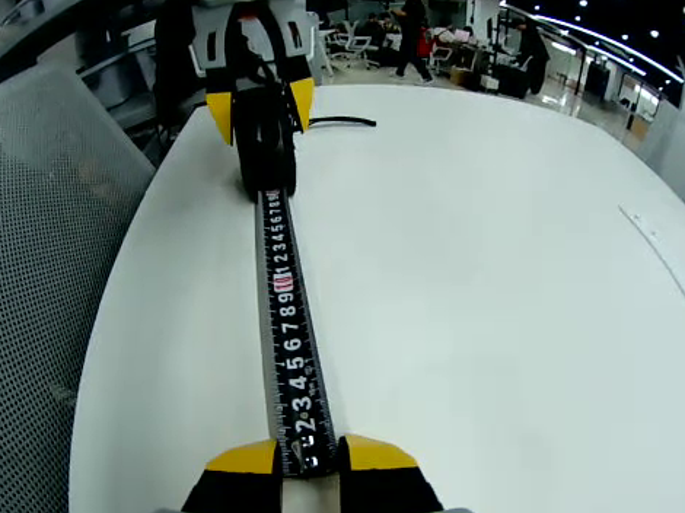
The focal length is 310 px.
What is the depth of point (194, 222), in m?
0.23
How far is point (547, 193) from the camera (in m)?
0.25
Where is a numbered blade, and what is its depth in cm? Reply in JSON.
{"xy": [300, 416], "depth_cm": 12.0}
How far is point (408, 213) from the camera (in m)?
0.23
